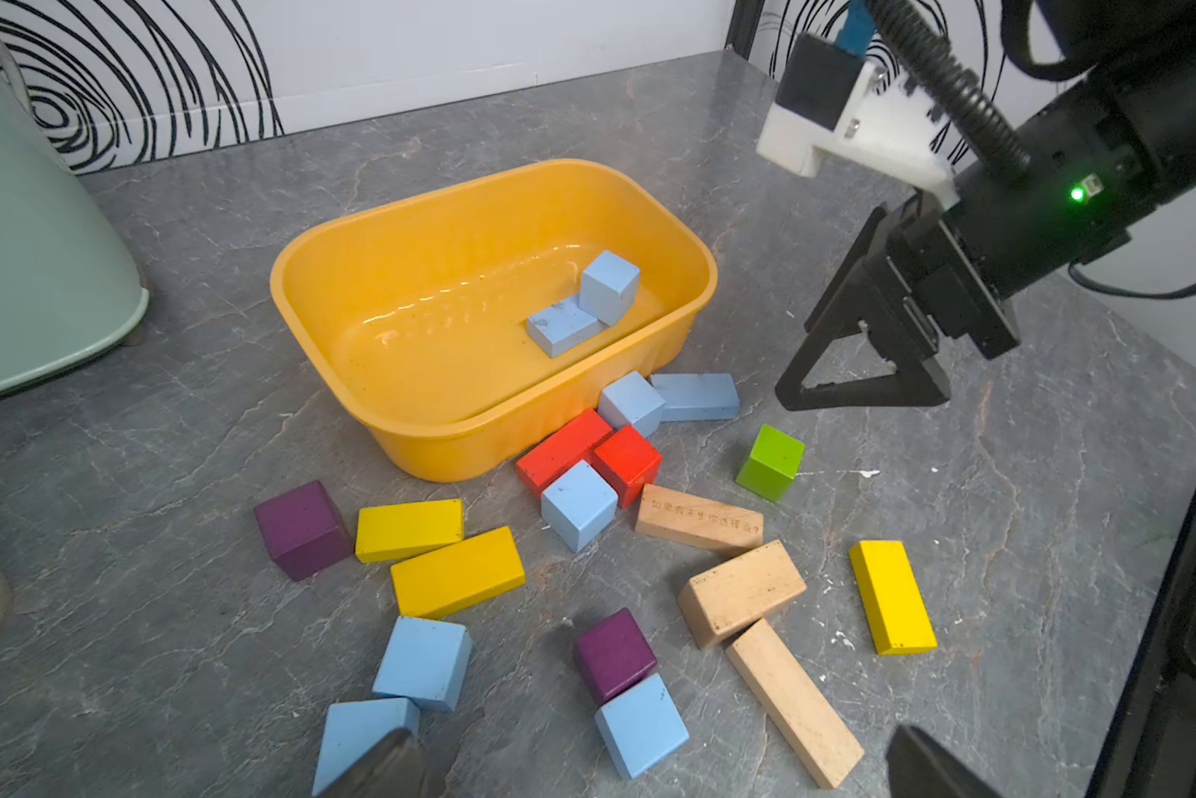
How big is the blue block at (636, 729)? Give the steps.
Physical size ≈ 3.3 cm
Opposite edges: (607, 744), (676, 710)
Apparent size = √((676 - 607)² + (744 - 710)²) = 77 px
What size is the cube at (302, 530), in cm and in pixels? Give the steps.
Physical size ≈ 3.8 cm
Opposite edges: (284, 494), (321, 569)
Apparent size = √((321 - 284)² + (569 - 494)²) = 84 px
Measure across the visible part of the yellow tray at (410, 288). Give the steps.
Physical size ≈ 16.7 cm
Opposite edges: (439, 190), (576, 415)
Apparent size = √((576 - 439)² + (415 - 190)²) = 263 px
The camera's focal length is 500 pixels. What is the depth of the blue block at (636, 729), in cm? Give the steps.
Depth = focal length · physical size / apparent size = 500 · 3.3 / 77 = 21.4 cm
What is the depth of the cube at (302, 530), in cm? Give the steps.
Depth = focal length · physical size / apparent size = 500 · 3.8 / 84 = 22.6 cm
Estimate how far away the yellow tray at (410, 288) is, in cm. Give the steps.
Depth = focal length · physical size / apparent size = 500 · 16.7 / 263 = 31.7 cm
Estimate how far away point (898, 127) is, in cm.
21.4
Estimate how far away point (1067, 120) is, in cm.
18.7
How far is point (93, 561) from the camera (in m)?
0.238
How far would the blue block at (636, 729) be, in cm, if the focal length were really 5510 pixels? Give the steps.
Depth = focal length · physical size / apparent size = 5510 · 3.3 / 77 = 236.1 cm
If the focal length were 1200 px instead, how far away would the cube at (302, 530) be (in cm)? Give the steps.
Depth = focal length · physical size / apparent size = 1200 · 3.8 / 84 = 54.3 cm
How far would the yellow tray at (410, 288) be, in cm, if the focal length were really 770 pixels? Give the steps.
Depth = focal length · physical size / apparent size = 770 · 16.7 / 263 = 48.9 cm
